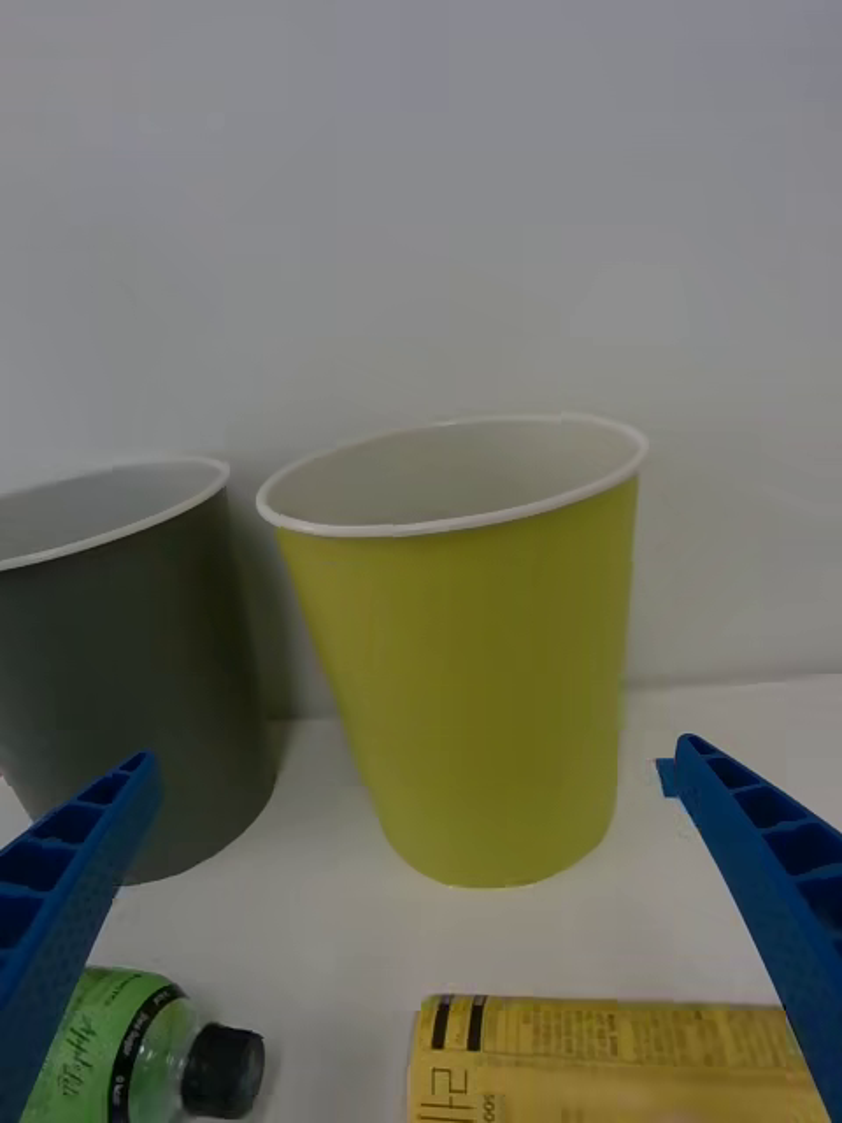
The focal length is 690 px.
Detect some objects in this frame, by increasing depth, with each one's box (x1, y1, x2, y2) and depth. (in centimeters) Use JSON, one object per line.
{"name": "yellow box", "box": [407, 997, 828, 1123], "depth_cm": 24.5}
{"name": "green plastic bottle", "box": [21, 969, 265, 1123], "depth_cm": 27.7}
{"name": "yellow-green bin", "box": [258, 414, 647, 886], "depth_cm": 29.6}
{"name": "dark gray bin", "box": [0, 458, 275, 879], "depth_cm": 36.2}

